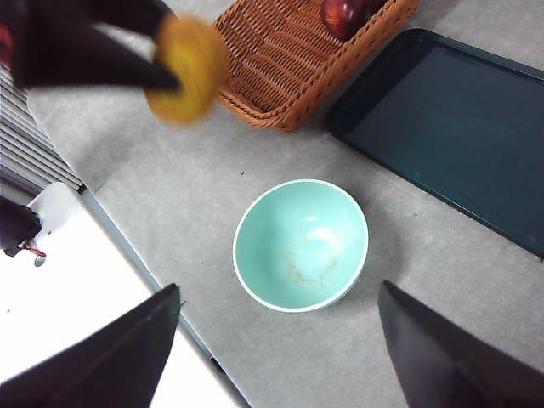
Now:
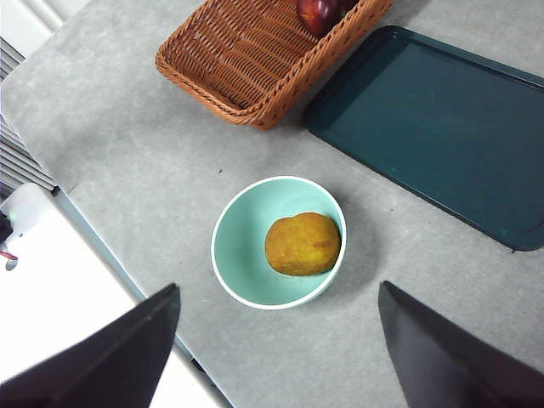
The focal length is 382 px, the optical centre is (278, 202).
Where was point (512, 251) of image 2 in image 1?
[541, 259]
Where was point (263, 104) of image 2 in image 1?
[286, 108]
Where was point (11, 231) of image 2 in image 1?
[40, 229]
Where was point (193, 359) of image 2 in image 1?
[212, 358]
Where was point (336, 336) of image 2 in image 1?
[356, 341]
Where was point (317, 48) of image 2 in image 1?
[341, 51]
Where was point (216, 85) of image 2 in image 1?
[239, 88]
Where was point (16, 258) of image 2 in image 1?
[44, 255]
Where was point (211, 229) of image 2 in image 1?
[232, 230]
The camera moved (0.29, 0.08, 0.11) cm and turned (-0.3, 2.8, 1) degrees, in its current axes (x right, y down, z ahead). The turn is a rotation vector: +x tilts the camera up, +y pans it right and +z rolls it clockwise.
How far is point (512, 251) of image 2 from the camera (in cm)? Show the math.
In image 1: (541, 259)
Lens distortion: small
With the camera's turn undone = (541, 259) rotated by (0.3, -2.8, -1) degrees = (515, 251)
Shift in x = 515 - 512 = 3 px, too small to triangulate
Estimated depth ≈ 31.6 cm
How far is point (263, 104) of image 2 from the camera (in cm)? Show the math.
In image 1: (286, 108)
Lens distortion: small
With the camera's turn undone = (286, 108) rotated by (0.3, -2.8, -1) degrees = (266, 106)
Shift in x = 266 - 263 = 3 px, too small to triangulate
Estimated depth ≈ 38.1 cm
